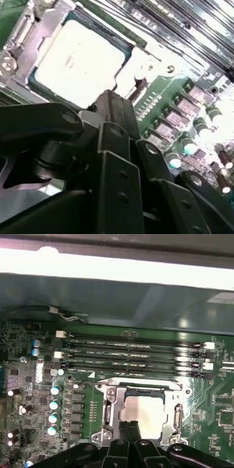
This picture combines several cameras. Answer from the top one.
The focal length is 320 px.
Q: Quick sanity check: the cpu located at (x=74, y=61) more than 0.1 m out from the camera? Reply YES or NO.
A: YES
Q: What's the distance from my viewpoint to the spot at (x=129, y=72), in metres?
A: 0.190 m
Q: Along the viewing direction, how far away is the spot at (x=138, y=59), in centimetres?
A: 18.7 cm
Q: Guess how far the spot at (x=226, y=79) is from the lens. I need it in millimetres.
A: 204 mm
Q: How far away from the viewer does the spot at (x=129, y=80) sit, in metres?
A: 0.193 m
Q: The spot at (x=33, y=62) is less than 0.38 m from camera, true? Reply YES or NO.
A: YES
